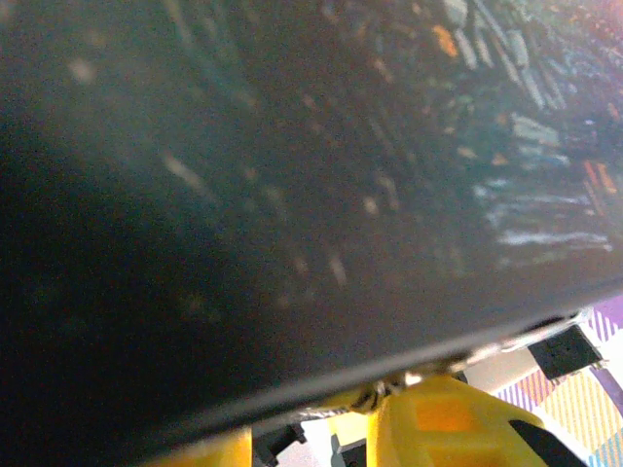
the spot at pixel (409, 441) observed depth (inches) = 2.2
